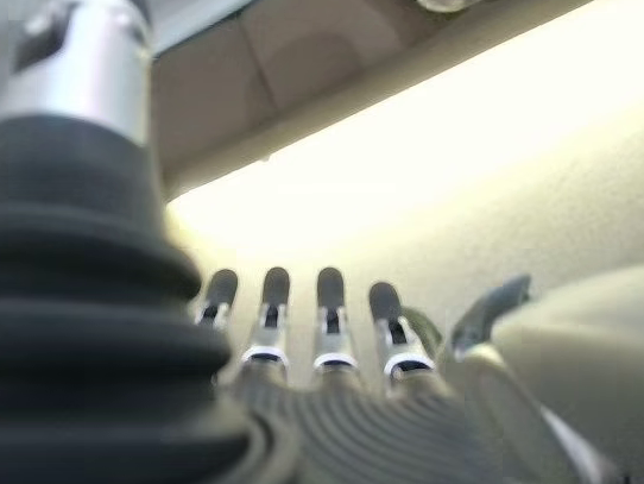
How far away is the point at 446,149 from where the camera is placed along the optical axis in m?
0.581

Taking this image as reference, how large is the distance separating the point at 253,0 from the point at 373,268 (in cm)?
41.4

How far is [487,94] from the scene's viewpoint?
576 millimetres

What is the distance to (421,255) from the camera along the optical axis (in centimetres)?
56.4

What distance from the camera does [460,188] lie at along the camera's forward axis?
571mm

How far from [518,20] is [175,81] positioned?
447 millimetres

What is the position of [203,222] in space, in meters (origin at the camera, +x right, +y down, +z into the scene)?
(-0.207, -0.034, 0.637)

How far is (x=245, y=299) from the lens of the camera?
0.605 m

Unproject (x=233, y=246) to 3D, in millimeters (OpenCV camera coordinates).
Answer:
(-150, 7, 623)

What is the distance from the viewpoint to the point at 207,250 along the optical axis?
0.632 m

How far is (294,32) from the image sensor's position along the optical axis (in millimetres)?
460

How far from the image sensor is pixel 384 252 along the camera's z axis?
575mm

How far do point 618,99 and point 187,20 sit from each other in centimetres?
60.2

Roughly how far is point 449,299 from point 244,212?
0.341 meters

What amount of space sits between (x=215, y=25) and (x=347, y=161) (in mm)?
277

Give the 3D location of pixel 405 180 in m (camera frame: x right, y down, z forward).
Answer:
(0.129, -0.098, 0.586)

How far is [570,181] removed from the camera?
1.787 feet

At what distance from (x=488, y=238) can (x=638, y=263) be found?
0.530ft
